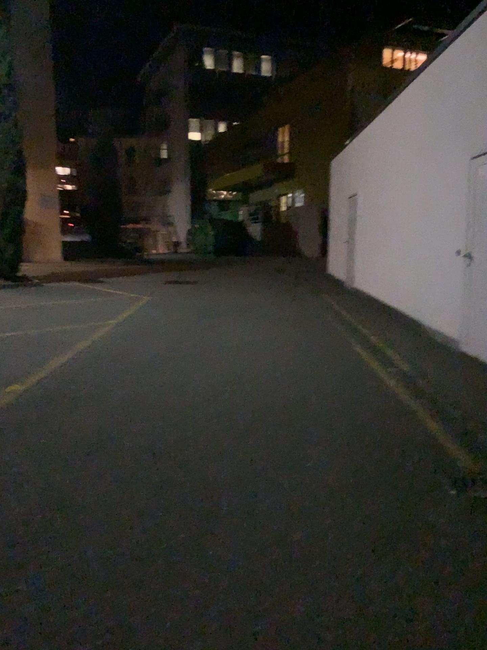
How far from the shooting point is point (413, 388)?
15.4 feet

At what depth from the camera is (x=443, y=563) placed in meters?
2.29

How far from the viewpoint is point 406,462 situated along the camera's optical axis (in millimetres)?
3324

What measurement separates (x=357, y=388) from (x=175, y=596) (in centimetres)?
302

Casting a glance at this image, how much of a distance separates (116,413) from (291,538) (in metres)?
1.94

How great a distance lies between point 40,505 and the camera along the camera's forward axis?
2.69 m

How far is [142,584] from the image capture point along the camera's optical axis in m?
2.12

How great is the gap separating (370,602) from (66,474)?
178cm

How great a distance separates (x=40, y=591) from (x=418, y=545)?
1622mm

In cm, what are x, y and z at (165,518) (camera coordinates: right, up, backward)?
(-38, -97, -259)

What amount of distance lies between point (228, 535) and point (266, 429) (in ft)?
4.46

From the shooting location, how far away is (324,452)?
11.3 feet

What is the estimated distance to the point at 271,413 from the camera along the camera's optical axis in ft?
13.4

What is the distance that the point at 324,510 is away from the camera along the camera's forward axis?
274 cm

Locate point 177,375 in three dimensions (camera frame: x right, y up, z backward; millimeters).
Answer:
(-605, -539, -4980)

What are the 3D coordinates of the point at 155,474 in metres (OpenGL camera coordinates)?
(-0.50, -0.89, -3.03)

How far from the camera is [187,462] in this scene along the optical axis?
320 centimetres
